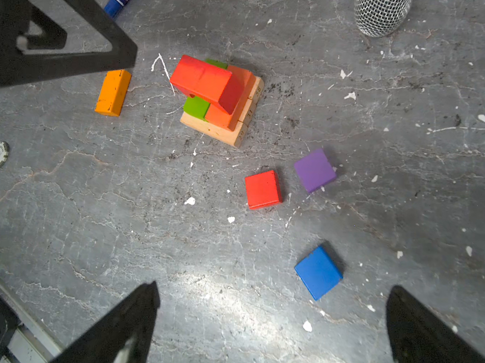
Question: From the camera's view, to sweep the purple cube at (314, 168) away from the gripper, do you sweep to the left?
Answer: no

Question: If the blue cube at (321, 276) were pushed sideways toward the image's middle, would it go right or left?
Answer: left

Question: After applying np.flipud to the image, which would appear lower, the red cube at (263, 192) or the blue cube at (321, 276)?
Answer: the red cube

